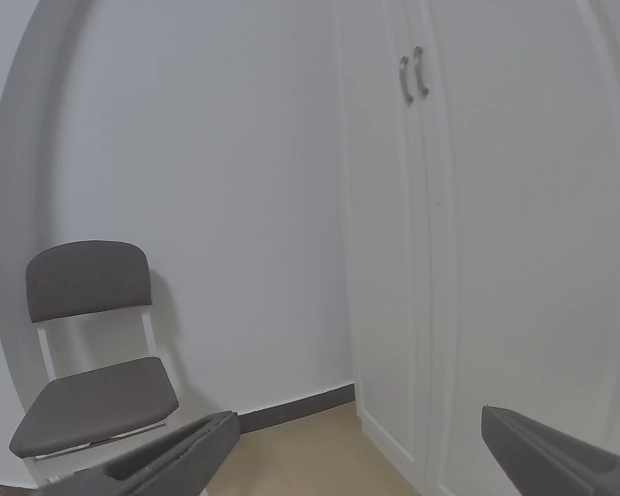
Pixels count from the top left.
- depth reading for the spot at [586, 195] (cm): 20.0
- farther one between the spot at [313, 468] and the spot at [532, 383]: spot at [313, 468]
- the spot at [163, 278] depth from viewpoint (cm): 87.6
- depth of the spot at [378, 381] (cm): 69.6
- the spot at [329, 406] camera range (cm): 105.6
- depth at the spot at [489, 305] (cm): 34.2
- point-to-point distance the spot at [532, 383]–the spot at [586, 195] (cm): 26.5
